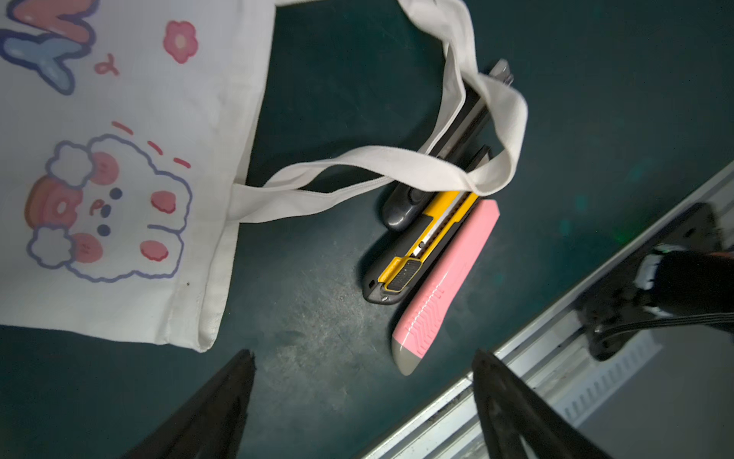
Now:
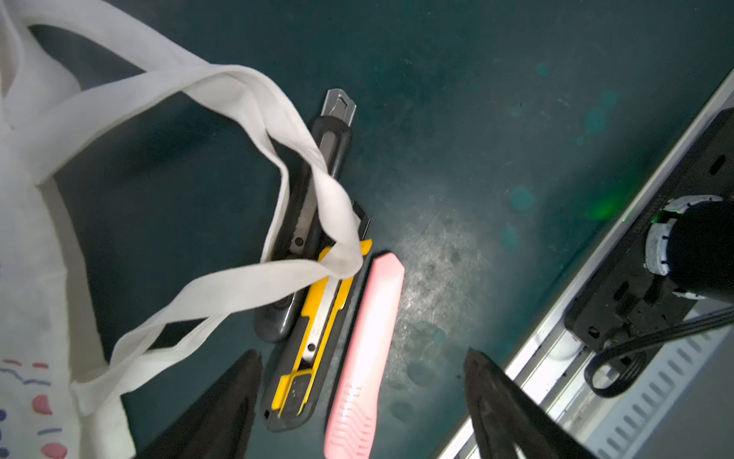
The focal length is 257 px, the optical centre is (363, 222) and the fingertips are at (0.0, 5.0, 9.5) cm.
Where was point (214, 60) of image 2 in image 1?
out of view
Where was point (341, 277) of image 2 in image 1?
[477, 193]
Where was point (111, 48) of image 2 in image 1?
out of view
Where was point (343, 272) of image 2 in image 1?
[483, 189]
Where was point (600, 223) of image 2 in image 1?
[615, 243]
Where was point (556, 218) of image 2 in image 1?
[594, 227]
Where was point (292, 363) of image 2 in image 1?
[407, 249]
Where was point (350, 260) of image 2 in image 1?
[495, 180]
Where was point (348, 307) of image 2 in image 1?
[456, 225]
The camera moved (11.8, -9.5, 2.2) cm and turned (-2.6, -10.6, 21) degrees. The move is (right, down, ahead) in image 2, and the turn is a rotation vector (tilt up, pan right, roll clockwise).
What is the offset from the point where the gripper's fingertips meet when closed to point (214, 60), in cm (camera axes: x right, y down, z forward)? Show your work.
In image 1: out of view, so can't triangulate
Estimated depth ≈ 16.7 cm
Right of the camera ≈ -9.7 cm
Down from the camera ≈ -9.9 cm
From the fingertips = (right, down, depth) - fingertips = (-9.7, -9.9, 16.7) - (0.0, 5.0, 9.5) = (-9.7, -14.9, 7.2) cm
Would the fingertips close on that exact spot? no
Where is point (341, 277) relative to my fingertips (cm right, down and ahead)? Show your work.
In image 1: (477, 193)
Lens distortion: small
Corrected for the turn = (477, 193) rotated by (2.6, 10.6, -21) degrees = (517, 125)
Parallax in x = 517 - 341 = 176 px
Pixels from centre = 517 - 363 = 154 px
Depth = (focal length × move right - pixels from centre × move ahead) / parallax = (257 × 11.8 - 154 × 2.2) / 176 = (3032.6 - 338.8) / 176 = 2693.8 / 176 = 15.3 cm
Right of the camera ≈ -1.3 cm
Down from the camera ≈ 3.0 cm
From the fingertips = (right, down, depth) - fingertips = (-1.3, 3.0, 15.3) - (0.0, 5.0, 9.5) = (-1.3, -2.0, 5.8) cm
Would the fingertips close on that exact spot? no
